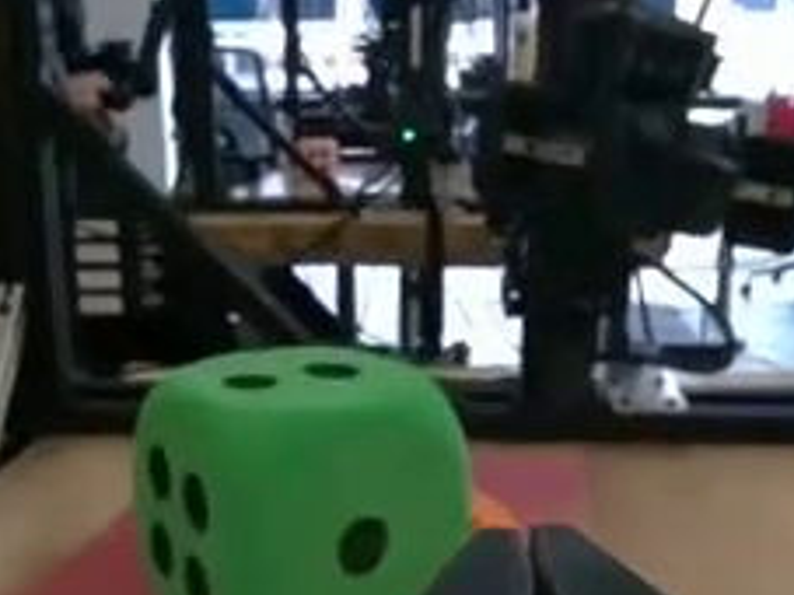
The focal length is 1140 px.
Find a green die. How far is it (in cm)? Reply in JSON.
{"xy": [299, 442], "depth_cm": 30.2}
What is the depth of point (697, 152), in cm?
56.3
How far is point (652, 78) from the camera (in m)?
0.606
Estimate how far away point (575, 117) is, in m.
0.611
